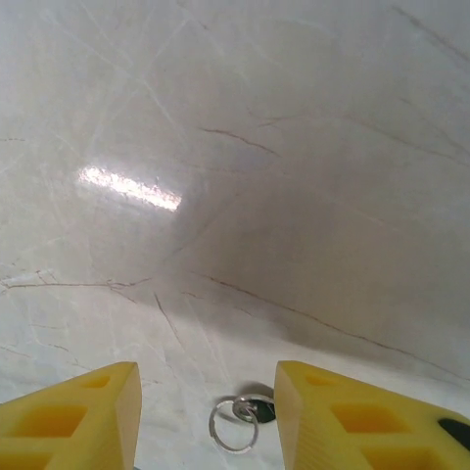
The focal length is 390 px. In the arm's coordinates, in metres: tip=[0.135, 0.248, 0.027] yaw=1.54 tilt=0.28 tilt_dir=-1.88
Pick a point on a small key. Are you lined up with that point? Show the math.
Small key: pixel (260, 409)
Going straight down, the gripper lands at: (224, 333)
Gap right in the image ≈ 0.011 m
Gap up in the image ≈ -0.028 m
Image right, in the arm's axes = (cos(yaw), sin(yaw)) = (cos(1.54), sin(1.54)) = (0.031, 1.000)
Image up, in the arm's axes = (-sin(yaw), cos(yaw)) = (-1.000, 0.031)
Move = gap right * image right + gap up * image up = 0.011 * (0.031, 1.000) + (-0.028) * (-1.000, 0.031) = (0.028, 0.010) m
New position = tip + move = (0.135, 0.248) + (0.028, 0.010) = (0.163, 0.258) m
Length of the move = sqrt(0.028^2 + 0.010^2) = 0.030 m
Lined up (within 0.02 m)? 0.030 >= 0.02, so no
